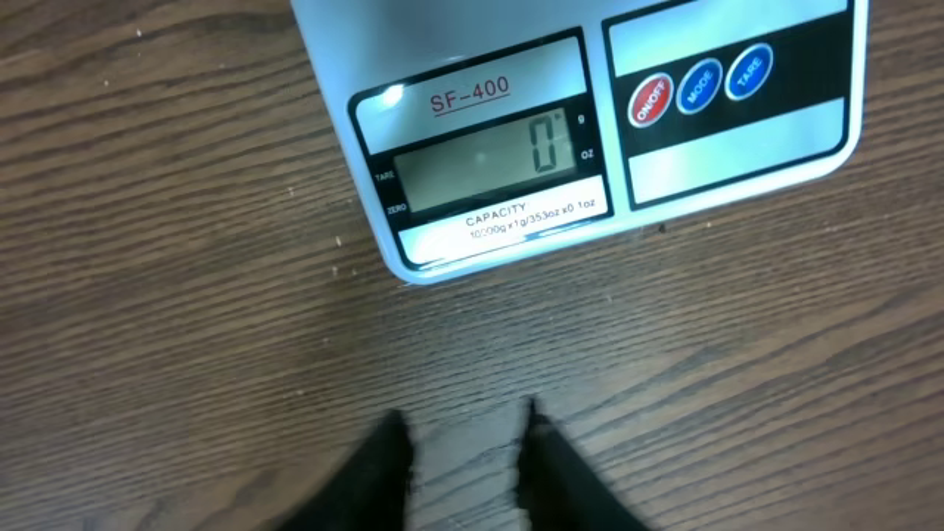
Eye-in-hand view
What left/right and up/down correction puts the scale @ (552, 123) dead ahead of the jaws (millimetres)? Roughly is fine.
Right: 23 mm; up: 48 mm
How far in front of the tool tip does the scale @ (552, 123) sit along the tool axis, ignoring sideways offset (millimetres)? Roughly is fine.
73 mm
